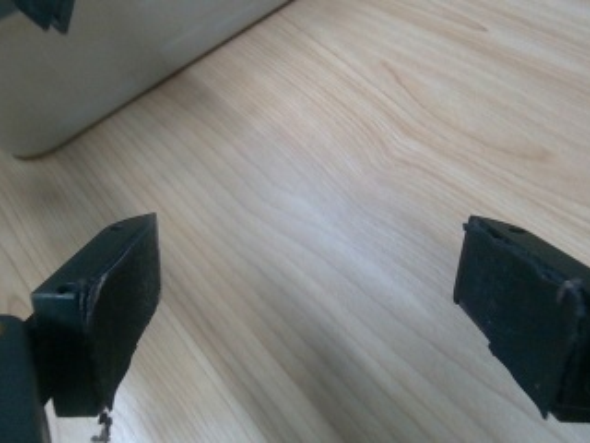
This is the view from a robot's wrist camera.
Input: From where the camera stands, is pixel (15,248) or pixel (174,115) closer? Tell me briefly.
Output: Pixel (15,248), I think.
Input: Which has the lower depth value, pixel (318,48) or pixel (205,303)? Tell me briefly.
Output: Pixel (205,303), by the look of it.
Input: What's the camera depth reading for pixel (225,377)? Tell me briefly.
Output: About 15.0 cm from the camera.
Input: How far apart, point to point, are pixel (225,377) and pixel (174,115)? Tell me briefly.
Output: That's roughly 14.9 cm.
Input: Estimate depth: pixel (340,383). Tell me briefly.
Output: 14.5 cm.
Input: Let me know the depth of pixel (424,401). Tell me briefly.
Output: 14.0 cm from the camera.
